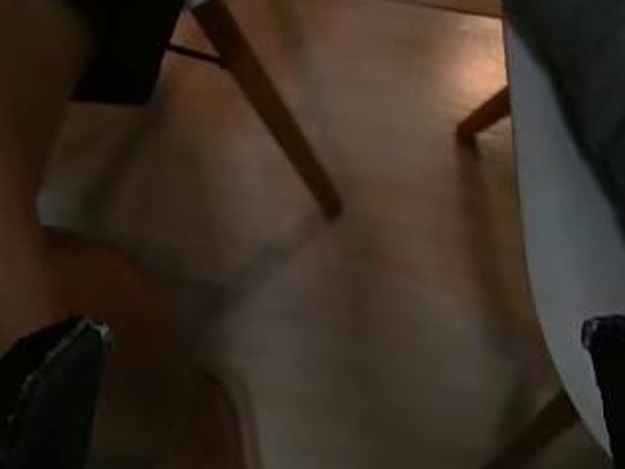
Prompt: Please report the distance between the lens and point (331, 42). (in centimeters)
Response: 92.6 centimeters

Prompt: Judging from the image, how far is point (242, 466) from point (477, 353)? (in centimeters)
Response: 24.7 centimeters

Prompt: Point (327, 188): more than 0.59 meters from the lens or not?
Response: Yes

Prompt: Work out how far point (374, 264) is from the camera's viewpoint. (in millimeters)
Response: 828 millimeters

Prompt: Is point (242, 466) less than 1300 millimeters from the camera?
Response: Yes

